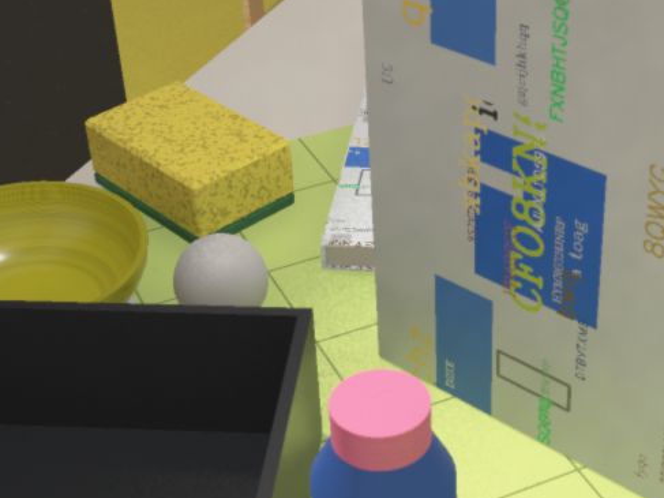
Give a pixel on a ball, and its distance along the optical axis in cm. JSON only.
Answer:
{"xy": [221, 273], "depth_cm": 56.6}

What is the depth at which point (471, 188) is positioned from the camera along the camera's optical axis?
0.485 m

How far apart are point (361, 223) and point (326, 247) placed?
20 millimetres

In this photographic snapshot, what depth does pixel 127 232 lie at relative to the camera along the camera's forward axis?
613 mm

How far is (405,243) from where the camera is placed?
0.524m

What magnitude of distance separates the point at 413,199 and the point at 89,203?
0.597 feet

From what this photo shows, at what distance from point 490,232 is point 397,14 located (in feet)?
0.272

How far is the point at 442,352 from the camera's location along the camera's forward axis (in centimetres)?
53.9

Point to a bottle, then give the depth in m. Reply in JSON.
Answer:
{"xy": [383, 475], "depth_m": 0.402}

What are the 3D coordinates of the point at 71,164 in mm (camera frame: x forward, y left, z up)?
(1038, 192, 62)

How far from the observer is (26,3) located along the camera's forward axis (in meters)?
0.950

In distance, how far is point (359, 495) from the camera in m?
0.404

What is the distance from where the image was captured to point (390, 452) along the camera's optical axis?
39.7 cm

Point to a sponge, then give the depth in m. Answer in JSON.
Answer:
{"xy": [191, 163], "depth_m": 0.636}

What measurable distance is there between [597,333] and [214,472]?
0.493 feet

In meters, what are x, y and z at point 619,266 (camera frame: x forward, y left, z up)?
(0.452, -0.094, -0.006)

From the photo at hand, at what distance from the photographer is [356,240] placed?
0.616 metres

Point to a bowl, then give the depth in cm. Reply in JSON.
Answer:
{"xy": [21, 247], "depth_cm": 63.2}
